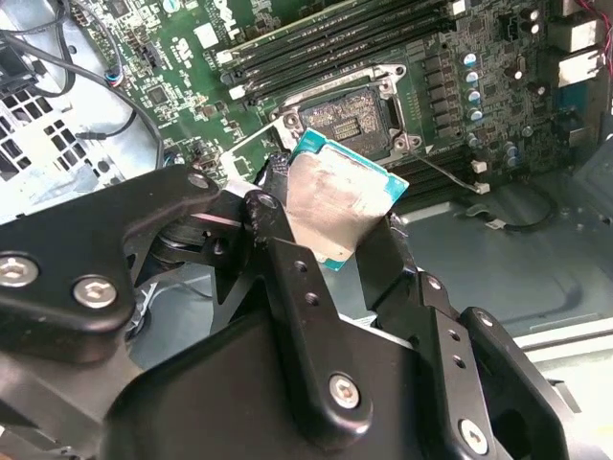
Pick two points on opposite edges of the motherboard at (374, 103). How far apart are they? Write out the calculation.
Actual size ≈ 31.5 cm
Edge pixels: (141, 103), (584, 103)
Apparent size = 584 − 141 = 443 px
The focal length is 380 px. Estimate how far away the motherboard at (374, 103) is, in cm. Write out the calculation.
Distance = focal length × actual size / apparent size = 380 × 31.5 / 443 = 27.0 cm
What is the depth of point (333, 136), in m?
0.290
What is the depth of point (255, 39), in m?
0.247
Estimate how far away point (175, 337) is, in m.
0.316
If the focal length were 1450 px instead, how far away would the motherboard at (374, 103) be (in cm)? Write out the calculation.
Distance = focal length × actual size / apparent size = 1450 × 31.5 / 443 = 103.1 cm
